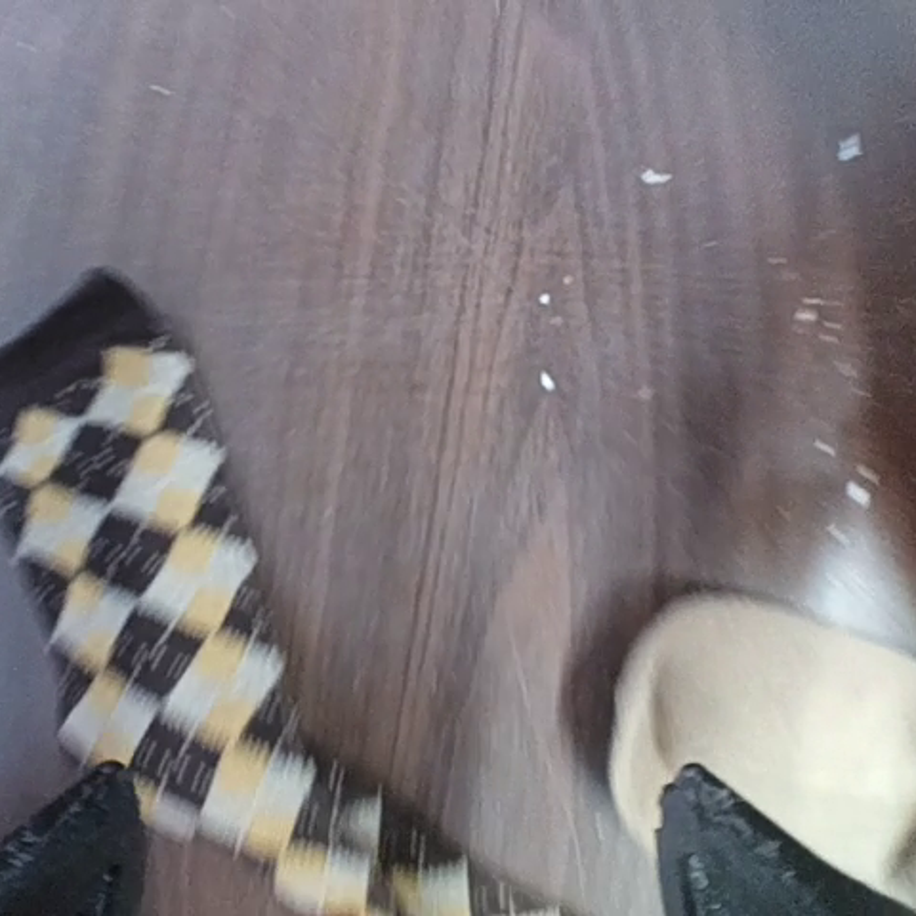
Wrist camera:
Q: Is the tan sock @ x=846, y=739 located on the left relative to the gripper in this image?
A: No.
Q: What's the along-axis gap between the gripper tips and the tan sock @ x=846, y=739? Tell me briefly.
A: Estimated 3.3 cm.
